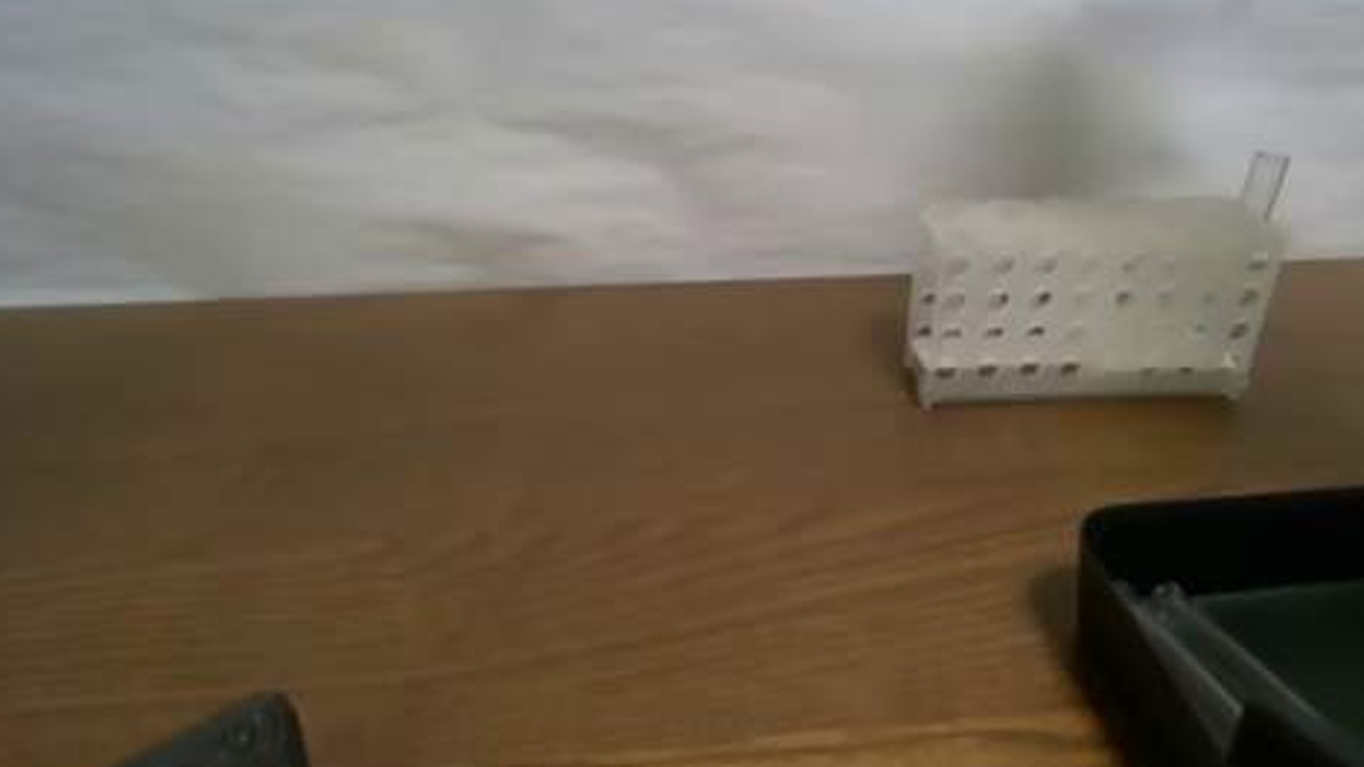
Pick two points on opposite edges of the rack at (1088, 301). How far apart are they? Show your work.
True span ≈ 18.4 cm
Opposite edges: (911, 286), (1275, 276)
Span in pixels = √((1275 - 911)² + (286 - 276)²) = 364 px
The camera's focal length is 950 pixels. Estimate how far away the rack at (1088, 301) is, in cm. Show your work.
Depth = focal length × true span / span in pixels = 950 × 18.4 / 364 = 48.0 cm
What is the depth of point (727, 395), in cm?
50.8
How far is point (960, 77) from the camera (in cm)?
59.1
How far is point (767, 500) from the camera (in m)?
0.428
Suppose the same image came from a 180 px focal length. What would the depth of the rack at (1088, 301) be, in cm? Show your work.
Depth = focal length × true span / span in pixels = 180 × 18.4 / 364 = 9.1 cm
